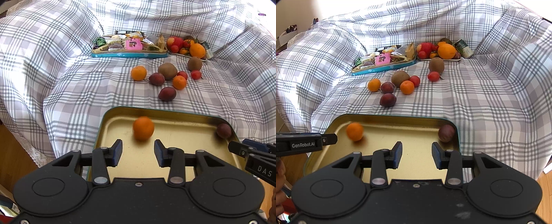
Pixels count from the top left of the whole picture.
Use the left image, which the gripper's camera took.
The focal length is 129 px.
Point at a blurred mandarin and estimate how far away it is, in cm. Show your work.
Pixel: (143, 128)
Opposite edges: (132, 129), (154, 129)
Span in the image = 154 - 132 = 22 px
Actual span ≈ 4.0 cm
Depth = focal length × actual span / span in the image = 129 × 4.0 / 22 = 23.5 cm
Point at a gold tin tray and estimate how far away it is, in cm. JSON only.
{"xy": [190, 143], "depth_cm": 26.0}
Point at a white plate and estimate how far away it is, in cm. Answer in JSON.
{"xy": [183, 55], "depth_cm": 48.3}
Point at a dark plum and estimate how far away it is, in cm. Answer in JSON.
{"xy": [224, 130], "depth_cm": 26.3}
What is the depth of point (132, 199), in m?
0.05
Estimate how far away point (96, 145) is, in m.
0.21
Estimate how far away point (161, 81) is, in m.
0.34
